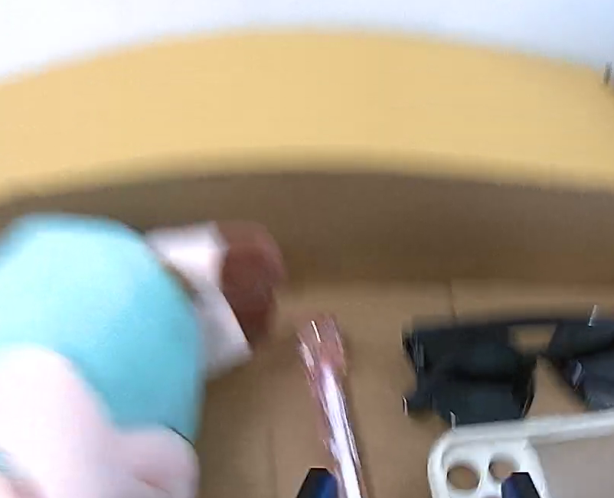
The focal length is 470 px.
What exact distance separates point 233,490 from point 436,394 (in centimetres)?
9.2

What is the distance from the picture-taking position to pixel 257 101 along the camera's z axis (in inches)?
15.74

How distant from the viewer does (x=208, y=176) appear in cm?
18.9

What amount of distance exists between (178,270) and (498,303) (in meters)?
0.159

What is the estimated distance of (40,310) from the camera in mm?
118

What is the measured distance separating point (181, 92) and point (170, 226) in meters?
0.268

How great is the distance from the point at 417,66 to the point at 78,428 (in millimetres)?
450

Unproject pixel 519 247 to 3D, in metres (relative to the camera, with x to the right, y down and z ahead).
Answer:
(0.100, -0.003, 0.211)

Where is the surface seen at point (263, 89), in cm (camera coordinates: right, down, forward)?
(-4.4, -14.6, 41.8)

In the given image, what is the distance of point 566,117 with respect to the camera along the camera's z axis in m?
0.404

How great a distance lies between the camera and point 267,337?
21.3 cm

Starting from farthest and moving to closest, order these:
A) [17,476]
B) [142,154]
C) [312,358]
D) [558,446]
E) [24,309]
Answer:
[142,154], [312,358], [558,446], [24,309], [17,476]

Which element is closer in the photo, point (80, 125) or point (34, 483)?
point (34, 483)

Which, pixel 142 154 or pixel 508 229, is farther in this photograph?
pixel 142 154

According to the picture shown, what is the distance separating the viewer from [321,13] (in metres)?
0.570

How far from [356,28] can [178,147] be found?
0.351 m

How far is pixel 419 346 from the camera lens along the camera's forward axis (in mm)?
196

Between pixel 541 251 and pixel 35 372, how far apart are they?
21.5 centimetres

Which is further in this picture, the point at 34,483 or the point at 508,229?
the point at 508,229

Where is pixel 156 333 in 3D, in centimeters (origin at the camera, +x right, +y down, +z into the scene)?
(-4.7, 2.4, 13.9)

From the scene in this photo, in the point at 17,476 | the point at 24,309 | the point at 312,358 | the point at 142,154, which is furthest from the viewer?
the point at 142,154

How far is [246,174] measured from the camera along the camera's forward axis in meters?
0.188

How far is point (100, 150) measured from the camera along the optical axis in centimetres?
36.1
